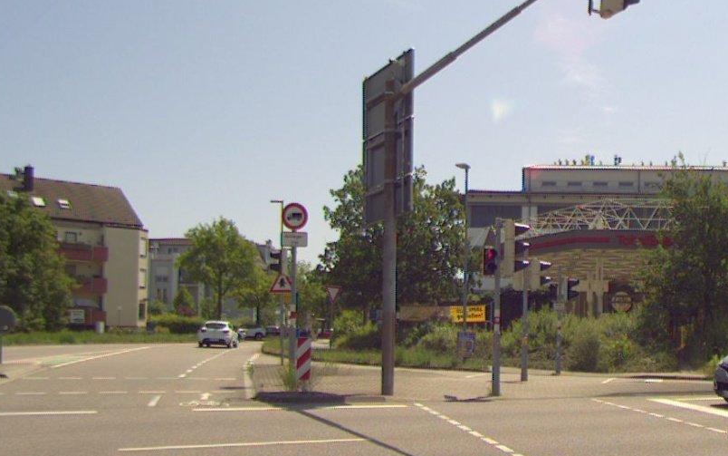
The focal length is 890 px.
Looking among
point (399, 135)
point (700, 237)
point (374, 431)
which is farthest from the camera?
point (700, 237)

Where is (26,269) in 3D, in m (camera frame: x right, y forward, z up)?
(-22.98, 65.70, -2.95)

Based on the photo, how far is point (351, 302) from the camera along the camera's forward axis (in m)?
46.6

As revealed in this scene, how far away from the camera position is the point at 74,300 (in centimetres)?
7409

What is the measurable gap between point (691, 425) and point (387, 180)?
26.2ft

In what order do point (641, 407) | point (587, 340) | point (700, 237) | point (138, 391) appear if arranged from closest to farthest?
point (641, 407) → point (138, 391) → point (587, 340) → point (700, 237)

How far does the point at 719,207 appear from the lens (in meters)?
33.9

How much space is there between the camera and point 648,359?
3012 centimetres

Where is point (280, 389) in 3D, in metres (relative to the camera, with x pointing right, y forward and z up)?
(-1.46, 16.18, -2.79)

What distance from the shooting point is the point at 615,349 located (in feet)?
102

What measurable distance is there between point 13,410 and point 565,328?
2499 centimetres

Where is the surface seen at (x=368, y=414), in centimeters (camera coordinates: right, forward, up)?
(7, 1279, -257)

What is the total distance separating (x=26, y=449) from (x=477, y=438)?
490 cm

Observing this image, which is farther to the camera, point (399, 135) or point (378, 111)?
point (378, 111)

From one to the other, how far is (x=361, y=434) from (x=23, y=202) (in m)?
63.6

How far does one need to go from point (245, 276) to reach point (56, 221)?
56.7 feet

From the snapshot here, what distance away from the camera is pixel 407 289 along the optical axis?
4100 cm

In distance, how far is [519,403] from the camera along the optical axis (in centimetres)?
1467

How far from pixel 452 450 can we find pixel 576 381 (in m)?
10.4

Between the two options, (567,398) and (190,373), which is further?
(190,373)

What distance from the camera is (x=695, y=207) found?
34.3 metres

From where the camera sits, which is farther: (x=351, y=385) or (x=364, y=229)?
(x=364, y=229)

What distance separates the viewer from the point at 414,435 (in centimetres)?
1061
